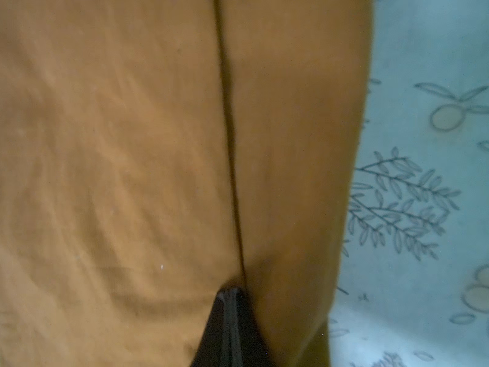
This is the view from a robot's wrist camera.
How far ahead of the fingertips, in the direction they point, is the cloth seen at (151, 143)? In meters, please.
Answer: About 0.024 meters, forward only.
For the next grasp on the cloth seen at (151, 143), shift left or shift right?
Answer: left
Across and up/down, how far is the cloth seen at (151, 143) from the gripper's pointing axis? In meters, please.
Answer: Move 0.034 meters to the left and 0.063 meters up.
